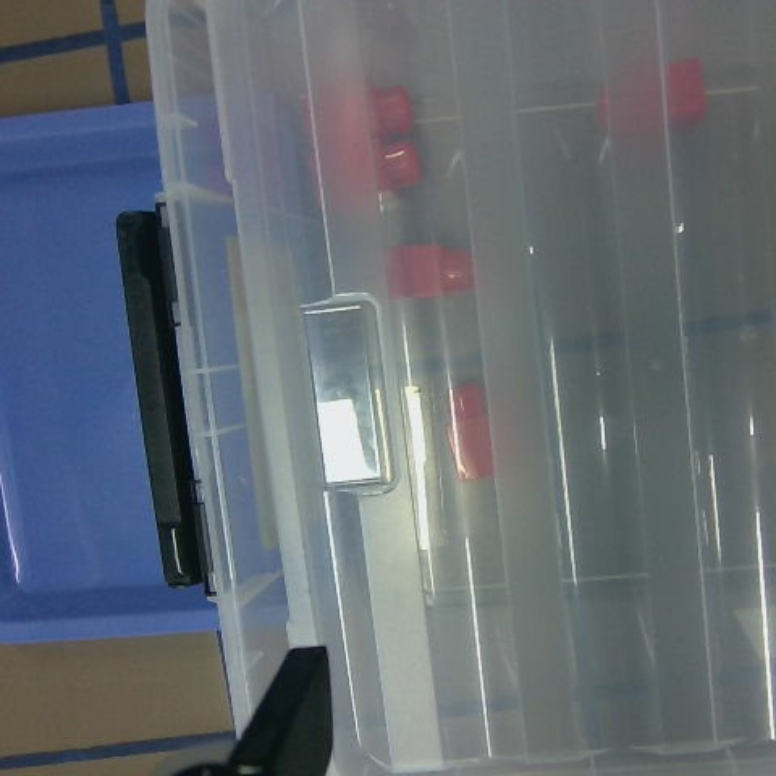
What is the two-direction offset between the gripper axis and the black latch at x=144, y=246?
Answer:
left: 6.8 inches and up: 4.0 inches
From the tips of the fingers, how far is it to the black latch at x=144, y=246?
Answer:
10.9 inches
